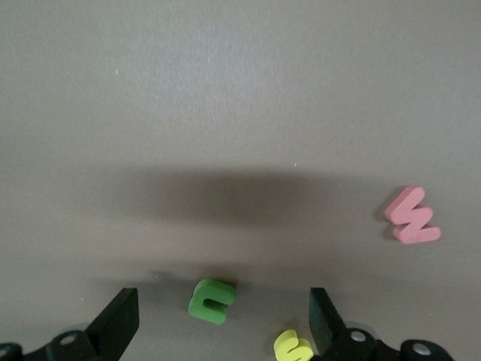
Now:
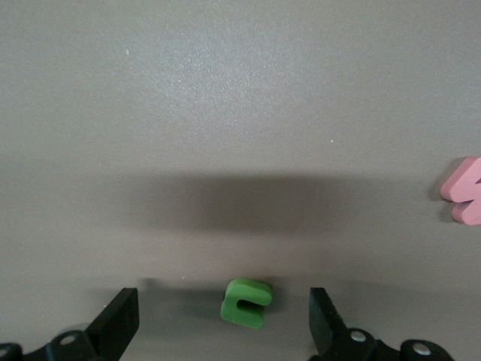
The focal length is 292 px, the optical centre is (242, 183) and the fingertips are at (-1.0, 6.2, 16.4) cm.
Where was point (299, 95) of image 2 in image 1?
[276, 108]
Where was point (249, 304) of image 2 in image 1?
[213, 302]
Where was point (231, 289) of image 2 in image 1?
[199, 288]
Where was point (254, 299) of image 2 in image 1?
[218, 299]
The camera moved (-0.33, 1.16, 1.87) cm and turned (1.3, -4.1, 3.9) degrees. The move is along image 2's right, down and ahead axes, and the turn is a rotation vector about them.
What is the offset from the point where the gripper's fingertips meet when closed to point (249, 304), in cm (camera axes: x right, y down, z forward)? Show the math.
In image 1: (213, 302)
Lens distortion: small
With the camera's turn undone = (213, 302) rotated by (-1.3, 4.1, -3.9) degrees = (242, 310)
Shift in x = 242 − 249 = -7 px, too small to triangulate
Depth ≈ 16.5 cm
Right of the camera = (x − centre x) × depth ÷ focal length = (249 − 242) × 16.5 ÷ 292 = 0.4 cm
Down from the camera = (y − centre y) × depth ÷ focal length = (304 − 183) × 16.5 ÷ 292 = 6.8 cm
From the fingertips = (right, down, depth) − fingertips = (0.4, 6.8, 16.5) − (-1.0, 6.2, 16.4) = (1.4, 0.6, 0.1) cm
Between the fingers? yes
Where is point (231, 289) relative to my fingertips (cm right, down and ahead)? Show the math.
In image 1: (199, 288)
Lens distortion: small
With the camera's turn undone = (199, 288) rotated by (-1.3, 4.1, -3.9) degrees = (227, 297)
Shift in y = 297 − 289 = 8 px, too small to triangulate
Depth ≈ 15.8 cm
Right of the camera = (x − centre x) × depth ÷ focal length = (231 − 242) × 15.8 ÷ 292 = -0.6 cm
Down from the camera = (y − centre y) × depth ÷ focal length = (289 − 183) × 15.8 ÷ 292 = 5.7 cm
From the fingertips = (right, down, depth) − fingertips = (-0.6, 5.7, 15.8) − (-1.0, 6.2, 16.4) = (0.4, -0.5, -0.6) cm
Between the fingers? yes
